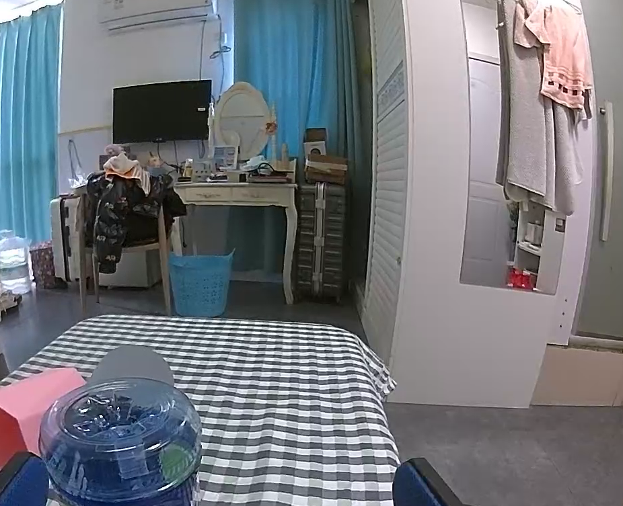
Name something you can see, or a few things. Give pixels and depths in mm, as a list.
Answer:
- grey cup [132,367]: 274 mm
- pink cup [21,415]: 204 mm

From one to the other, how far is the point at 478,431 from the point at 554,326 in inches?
19.14

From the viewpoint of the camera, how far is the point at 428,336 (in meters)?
1.297

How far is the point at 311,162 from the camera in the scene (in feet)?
7.840

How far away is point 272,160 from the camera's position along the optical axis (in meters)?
2.613

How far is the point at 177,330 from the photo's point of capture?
520mm

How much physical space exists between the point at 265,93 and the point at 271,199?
82.9 centimetres

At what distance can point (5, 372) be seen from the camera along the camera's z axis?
125.3 cm

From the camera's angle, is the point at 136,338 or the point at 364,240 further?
the point at 364,240

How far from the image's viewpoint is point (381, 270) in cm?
168.4

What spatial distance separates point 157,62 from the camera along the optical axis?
260.2 centimetres

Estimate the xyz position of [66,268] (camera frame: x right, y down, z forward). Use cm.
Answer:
(-165.4, 5.2, 248.5)

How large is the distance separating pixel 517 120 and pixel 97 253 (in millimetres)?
1704

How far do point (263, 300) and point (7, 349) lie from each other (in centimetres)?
143.3

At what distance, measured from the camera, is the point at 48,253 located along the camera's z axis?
2504 mm

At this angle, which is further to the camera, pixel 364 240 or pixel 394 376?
pixel 364 240

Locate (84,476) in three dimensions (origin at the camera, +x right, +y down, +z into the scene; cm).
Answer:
(-8.0, 7.9, 11.7)

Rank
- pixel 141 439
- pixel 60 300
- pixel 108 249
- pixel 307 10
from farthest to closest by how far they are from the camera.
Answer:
pixel 307 10 > pixel 60 300 > pixel 108 249 > pixel 141 439
